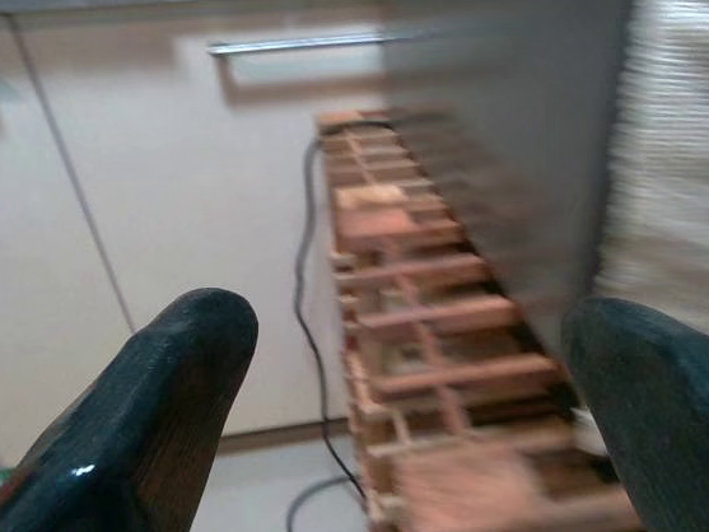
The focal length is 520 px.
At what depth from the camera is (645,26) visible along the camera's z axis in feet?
0.460

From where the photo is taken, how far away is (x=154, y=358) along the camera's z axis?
0.230 feet

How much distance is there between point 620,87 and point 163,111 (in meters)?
0.528

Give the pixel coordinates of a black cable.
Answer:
(299,279)

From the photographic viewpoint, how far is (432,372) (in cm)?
25.6

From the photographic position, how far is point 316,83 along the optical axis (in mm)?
587

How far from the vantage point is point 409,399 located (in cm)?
25.2

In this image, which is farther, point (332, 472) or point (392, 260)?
point (332, 472)

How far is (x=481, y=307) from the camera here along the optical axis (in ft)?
0.991

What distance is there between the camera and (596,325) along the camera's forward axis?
0.090m

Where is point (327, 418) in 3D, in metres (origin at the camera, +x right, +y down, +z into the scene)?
(-0.046, 0.265, 0.900)

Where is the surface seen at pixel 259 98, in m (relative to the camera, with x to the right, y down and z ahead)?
(-0.108, -0.189, 0.589)

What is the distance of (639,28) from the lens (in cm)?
14.3

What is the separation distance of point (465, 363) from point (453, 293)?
0.290 feet

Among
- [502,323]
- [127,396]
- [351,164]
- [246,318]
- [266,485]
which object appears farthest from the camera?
[266,485]

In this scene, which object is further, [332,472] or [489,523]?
[332,472]

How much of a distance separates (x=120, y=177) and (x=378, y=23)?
0.349 metres

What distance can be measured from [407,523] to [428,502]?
1.2cm
